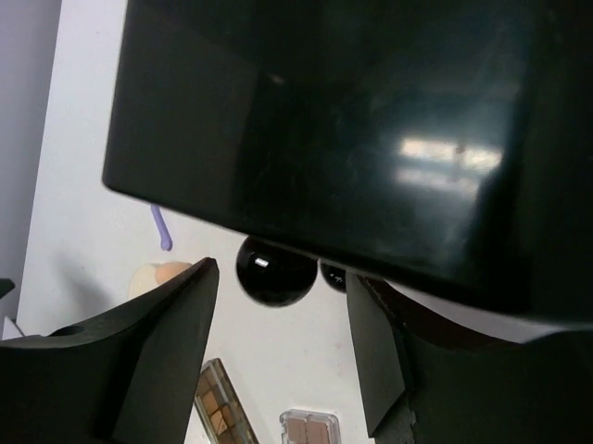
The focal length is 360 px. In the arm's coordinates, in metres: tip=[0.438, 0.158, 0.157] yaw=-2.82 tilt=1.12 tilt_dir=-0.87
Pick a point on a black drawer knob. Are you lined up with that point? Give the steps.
Black drawer knob: pixel (275, 271)
Going straight down, the gripper lands at: (281, 267)
Gap right in the image ≈ 0.015 m
Gap up in the image ≈ -0.001 m
Image right, in the arm's axes = (cos(yaw), sin(yaw)) = (cos(-2.82), sin(-2.82)) = (-0.949, -0.316)
Image up, in the arm's axes = (-sin(yaw), cos(yaw)) = (0.316, -0.949)
Move = gap right × image right + gap up × image up = 0.015 × (-0.949, -0.316) + (-0.001) × (0.316, -0.949) = (-0.015, -0.004) m
Goal = tip + move = (0.438, 0.158) + (-0.015, -0.004) = (0.423, 0.154) m
Distance to move = √((-0.015)² + (-0.004)²) = 0.016 m
Lined up (within 0.02 m)? 0.016 < 0.02, so yes
